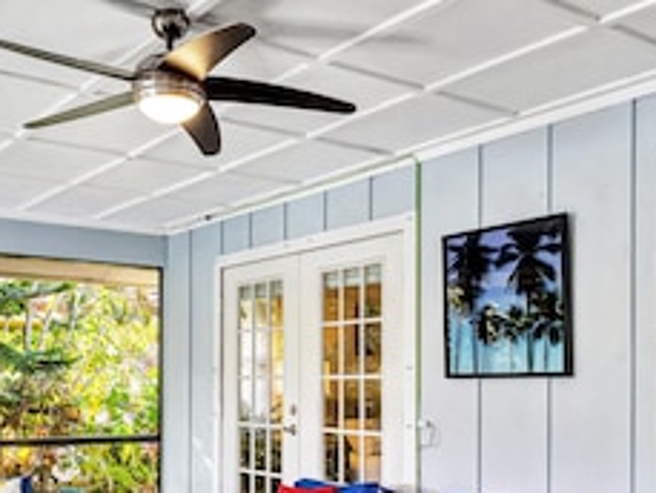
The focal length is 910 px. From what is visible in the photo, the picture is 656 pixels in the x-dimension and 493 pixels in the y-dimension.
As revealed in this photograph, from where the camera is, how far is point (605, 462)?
392 cm

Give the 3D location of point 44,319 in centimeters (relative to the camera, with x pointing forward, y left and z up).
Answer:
(832, 266, -69)

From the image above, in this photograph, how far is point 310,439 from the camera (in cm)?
566

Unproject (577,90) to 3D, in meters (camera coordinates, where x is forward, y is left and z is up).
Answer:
(4.01, -1.03, 0.63)

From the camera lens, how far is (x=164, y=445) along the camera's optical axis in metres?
6.99

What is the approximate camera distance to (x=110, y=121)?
13.9 ft

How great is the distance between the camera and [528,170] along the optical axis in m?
4.44

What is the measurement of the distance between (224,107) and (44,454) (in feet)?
14.8

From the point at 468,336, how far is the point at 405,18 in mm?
1885

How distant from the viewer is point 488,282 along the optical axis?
452 centimetres

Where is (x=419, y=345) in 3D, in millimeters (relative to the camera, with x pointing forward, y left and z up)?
(4900, -482, -542)

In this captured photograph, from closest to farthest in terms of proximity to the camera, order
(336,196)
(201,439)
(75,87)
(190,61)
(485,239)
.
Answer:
(190,61), (75,87), (485,239), (336,196), (201,439)

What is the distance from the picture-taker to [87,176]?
527cm

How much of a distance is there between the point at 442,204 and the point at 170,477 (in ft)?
11.2

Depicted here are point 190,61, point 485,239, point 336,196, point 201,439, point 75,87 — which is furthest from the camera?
point 201,439

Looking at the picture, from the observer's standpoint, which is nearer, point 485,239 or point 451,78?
point 451,78

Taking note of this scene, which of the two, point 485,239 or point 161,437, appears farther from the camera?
point 161,437

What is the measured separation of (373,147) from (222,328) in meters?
2.18

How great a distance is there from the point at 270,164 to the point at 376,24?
1.99 metres

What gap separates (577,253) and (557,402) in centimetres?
67

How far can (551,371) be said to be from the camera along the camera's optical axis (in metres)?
4.17

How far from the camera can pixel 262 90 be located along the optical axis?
10.0 feet

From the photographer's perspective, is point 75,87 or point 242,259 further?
point 242,259
